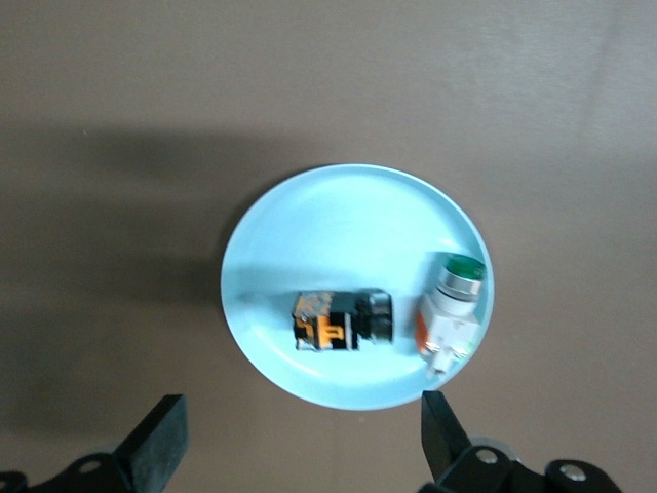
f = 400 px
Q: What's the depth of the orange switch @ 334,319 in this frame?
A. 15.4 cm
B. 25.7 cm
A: B
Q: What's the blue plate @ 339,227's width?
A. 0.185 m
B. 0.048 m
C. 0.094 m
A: A
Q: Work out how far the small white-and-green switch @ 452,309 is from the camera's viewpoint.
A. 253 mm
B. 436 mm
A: A
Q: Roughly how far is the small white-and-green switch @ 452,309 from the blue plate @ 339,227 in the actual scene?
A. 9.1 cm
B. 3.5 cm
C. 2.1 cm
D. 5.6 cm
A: A
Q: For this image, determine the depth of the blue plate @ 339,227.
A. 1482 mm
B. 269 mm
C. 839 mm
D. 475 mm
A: B
